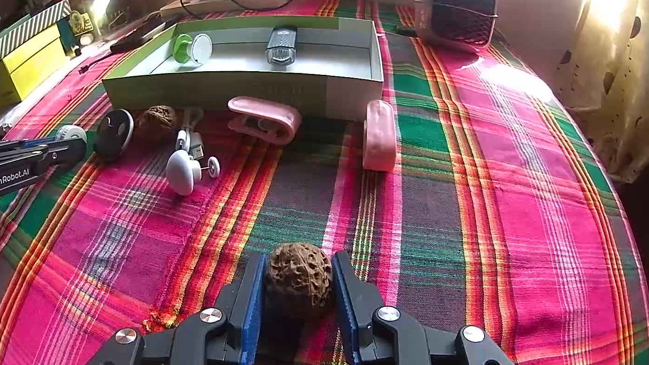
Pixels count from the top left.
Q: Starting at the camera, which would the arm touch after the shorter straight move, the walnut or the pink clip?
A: the walnut
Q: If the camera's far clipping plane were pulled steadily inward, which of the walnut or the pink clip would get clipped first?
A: the pink clip
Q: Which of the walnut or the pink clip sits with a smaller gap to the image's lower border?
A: the walnut
